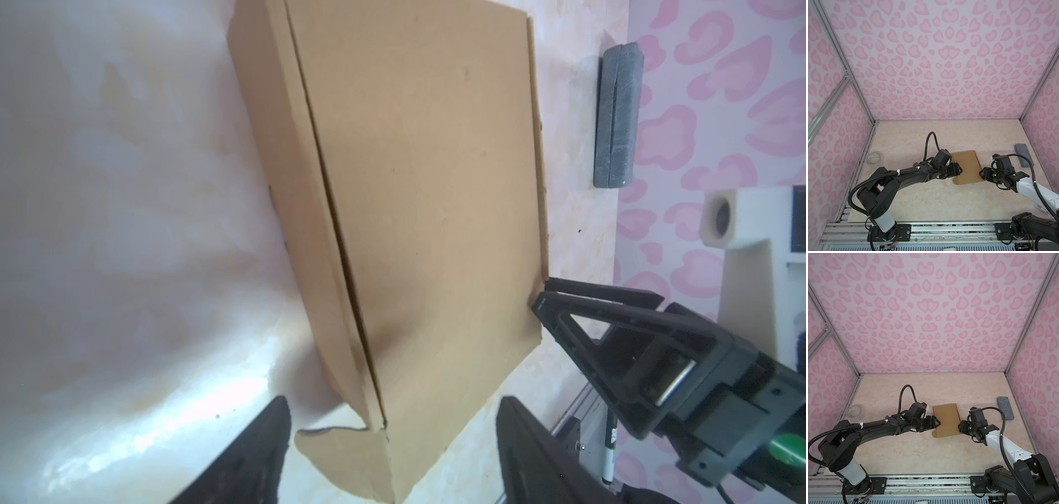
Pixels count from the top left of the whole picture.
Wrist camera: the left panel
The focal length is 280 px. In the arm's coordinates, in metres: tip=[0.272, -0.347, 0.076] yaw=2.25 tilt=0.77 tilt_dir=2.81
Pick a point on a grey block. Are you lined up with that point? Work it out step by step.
Grey block: pixel (618, 113)
Spot straight below the gripper: (359, 390)
Error right in the image ≈ 0.394 m
Error up in the image ≈ 0.191 m
Image right, in the arm's axes = (cos(yaw), sin(yaw)) = (cos(2.25), sin(2.25)) = (-0.628, 0.778)
Image up, in the arm's axes = (-sin(yaw), cos(yaw)) = (-0.778, -0.628)
Move = error right × image right + error up × image up = 0.394 × (-0.628, 0.778) + 0.191 × (-0.778, -0.628) = (-0.396, 0.187) m
Target = tip + move = (0.272, -0.347) + (-0.396, 0.187) = (-0.124, -0.160) m
Distance to move = √((-0.396)² + 0.187²) = 0.438 m
Lined up (within 0.02 m)? 0.438 ≥ 0.02, so no
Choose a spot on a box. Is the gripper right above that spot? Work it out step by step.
Box: pixel (418, 196)
Spot straight below the gripper: (359, 390)
Error right in the image ≈ 0.028 m
Error up in the image ≈ 0.070 m
Image right, in the arm's axes = (cos(yaw), sin(yaw)) = (cos(2.25), sin(2.25)) = (-0.628, 0.778)
Image up, in the arm's axes = (-sin(yaw), cos(yaw)) = (-0.778, -0.628)
Move = error right × image right + error up × image up = 0.028 × (-0.628, 0.778) + 0.070 × (-0.778, -0.628) = (-0.072, -0.022) m
Target = tip + move = (0.272, -0.347) + (-0.072, -0.022) = (0.200, -0.369) m
Distance to move = √((-0.072)² + (-0.022)²) = 0.075 m
Lined up (within 0.02 m)? 0.075 ≥ 0.02, so no
